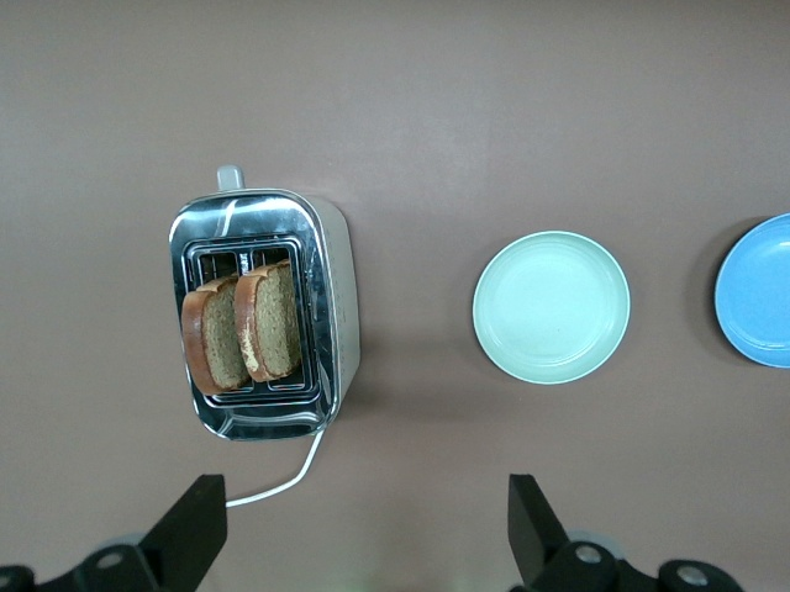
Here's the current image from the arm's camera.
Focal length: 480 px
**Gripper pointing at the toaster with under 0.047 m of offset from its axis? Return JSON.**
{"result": false}

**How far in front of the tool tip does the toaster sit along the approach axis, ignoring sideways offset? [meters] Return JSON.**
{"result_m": 0.30}

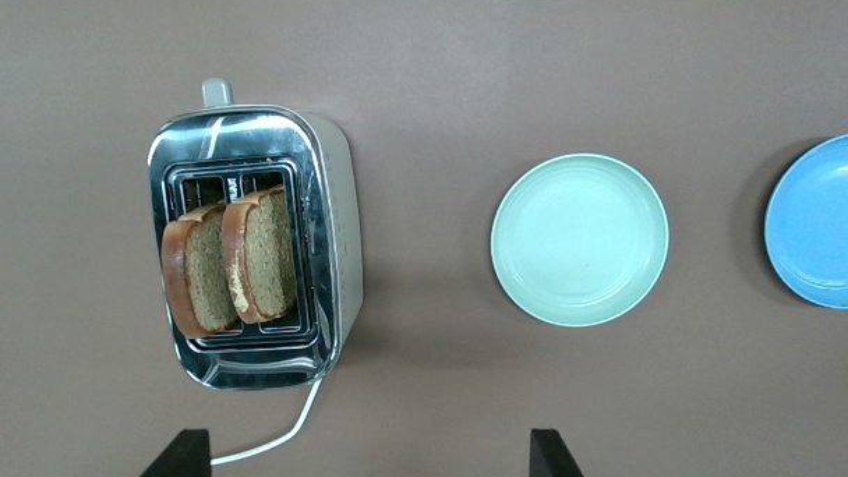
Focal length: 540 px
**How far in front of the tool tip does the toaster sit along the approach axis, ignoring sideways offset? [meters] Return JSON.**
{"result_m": 0.33}

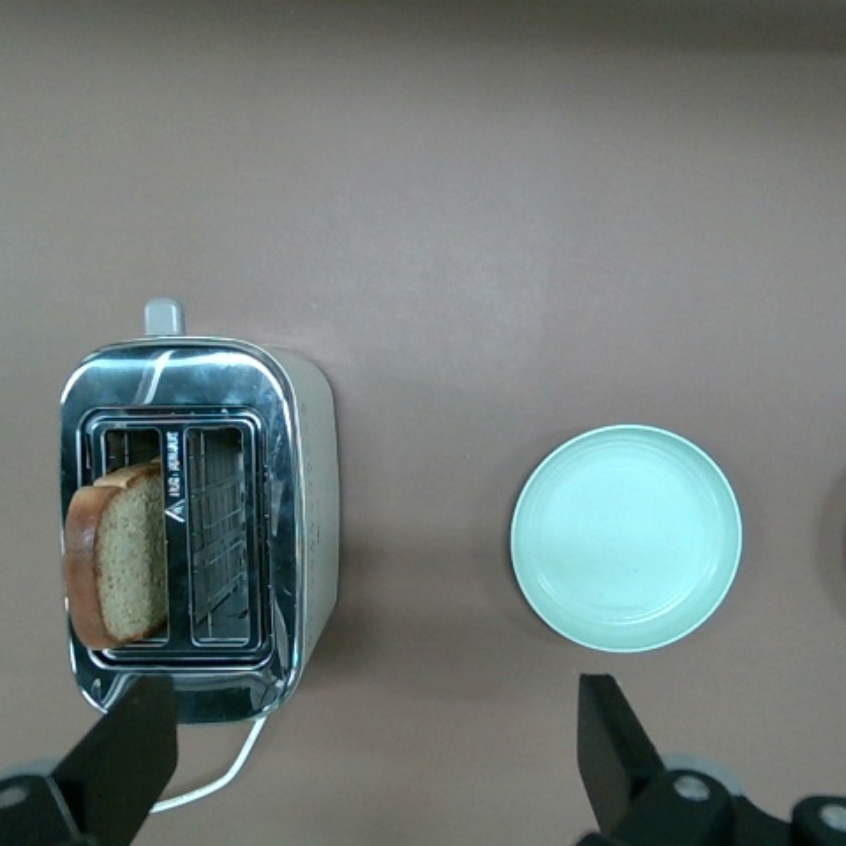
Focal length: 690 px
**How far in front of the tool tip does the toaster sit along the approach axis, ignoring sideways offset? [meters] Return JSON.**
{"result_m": 0.27}

